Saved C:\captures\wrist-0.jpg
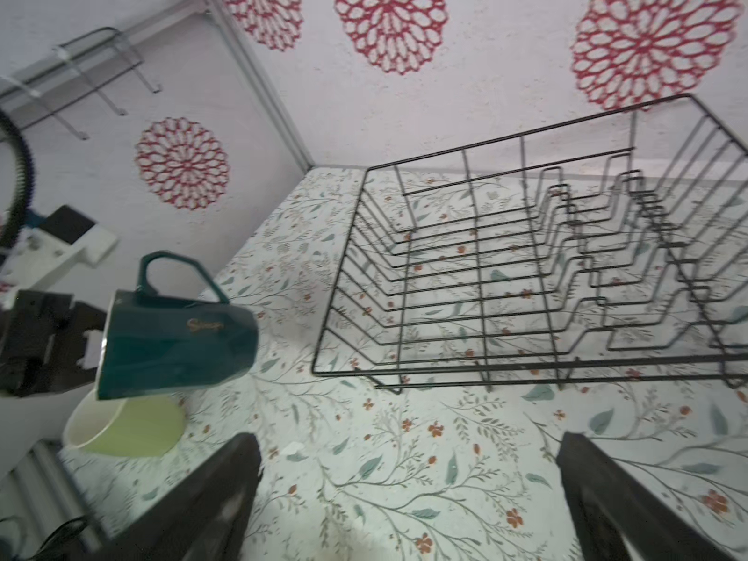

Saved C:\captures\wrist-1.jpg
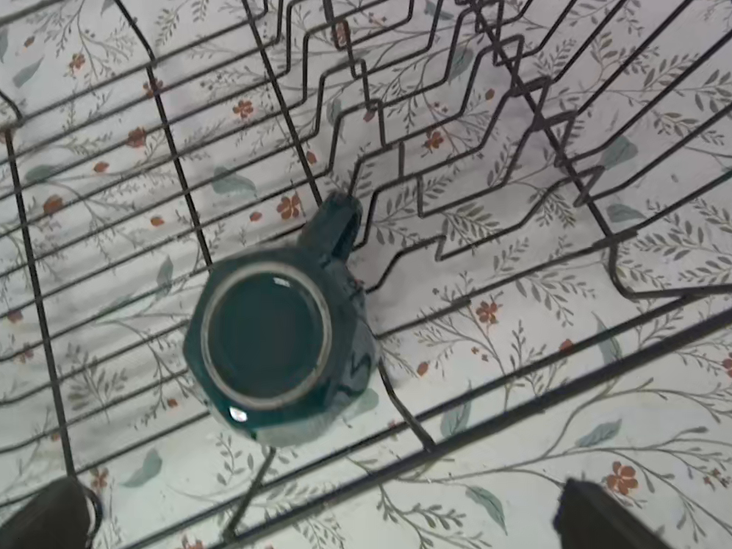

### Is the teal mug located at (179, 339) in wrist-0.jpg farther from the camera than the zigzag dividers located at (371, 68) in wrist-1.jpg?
No

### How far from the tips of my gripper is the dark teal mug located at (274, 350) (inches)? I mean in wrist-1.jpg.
Around 3.1 inches

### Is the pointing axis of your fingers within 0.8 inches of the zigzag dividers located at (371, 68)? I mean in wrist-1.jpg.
No

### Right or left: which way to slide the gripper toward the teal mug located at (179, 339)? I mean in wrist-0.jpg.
Left

